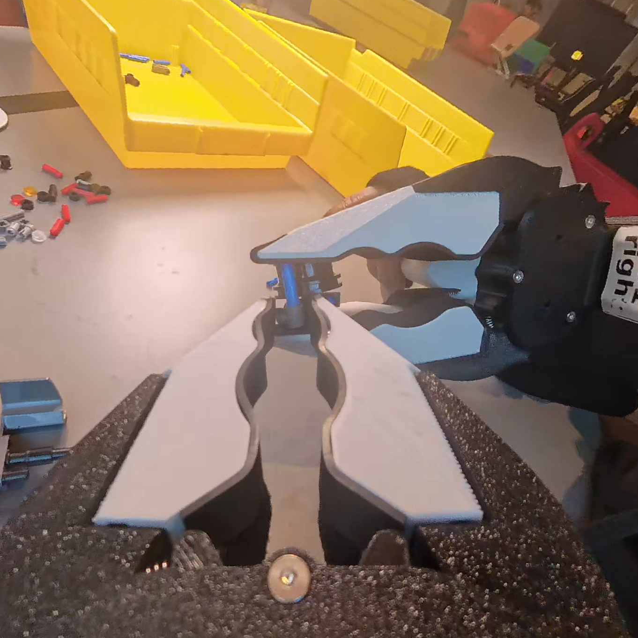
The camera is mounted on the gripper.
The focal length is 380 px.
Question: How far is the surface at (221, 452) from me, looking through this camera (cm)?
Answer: Estimated at 7.2 centimetres.

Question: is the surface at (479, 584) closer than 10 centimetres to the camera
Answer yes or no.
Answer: Yes

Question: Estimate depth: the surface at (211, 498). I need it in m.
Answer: Looks like 0.063 metres.

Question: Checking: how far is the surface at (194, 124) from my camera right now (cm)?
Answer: The surface at (194, 124) sits about 32.8 centimetres away.

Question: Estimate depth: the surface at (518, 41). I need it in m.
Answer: Close to 2.734 metres.

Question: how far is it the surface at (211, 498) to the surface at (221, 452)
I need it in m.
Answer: That's roughly 0.010 metres.

